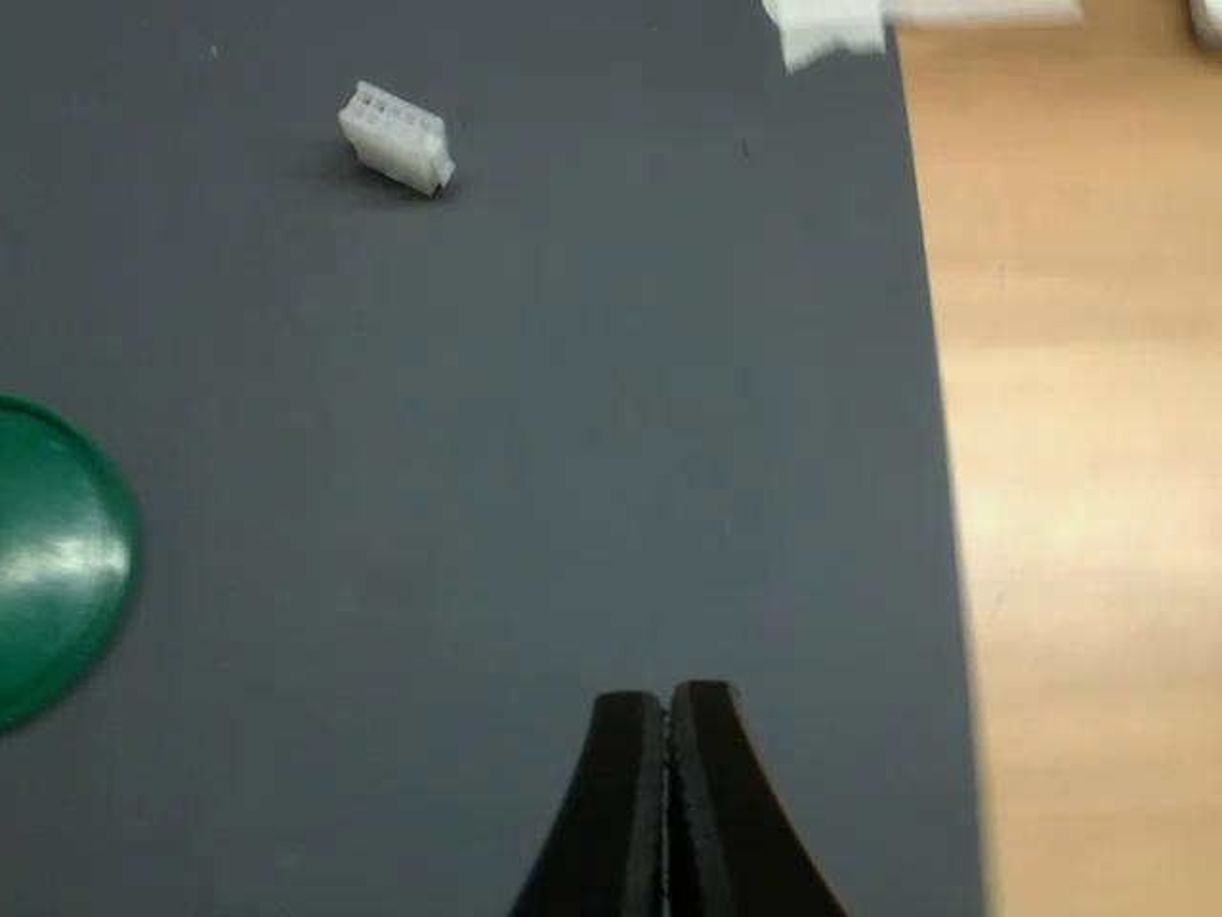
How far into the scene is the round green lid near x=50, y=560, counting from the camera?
28.3 cm.
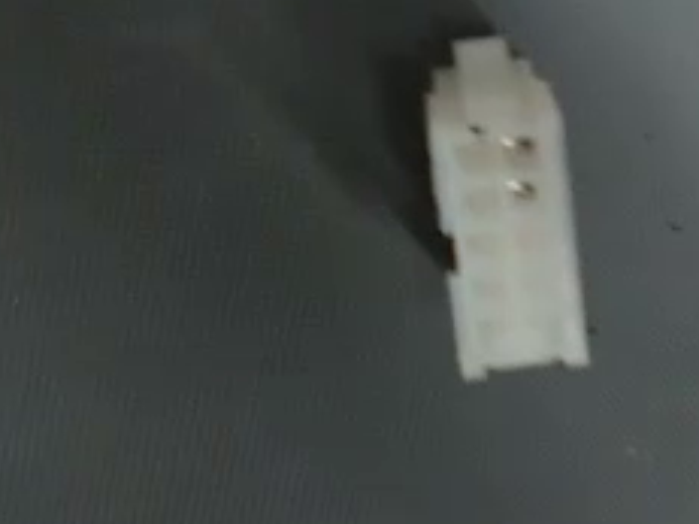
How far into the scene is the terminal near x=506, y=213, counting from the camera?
16.8 cm.
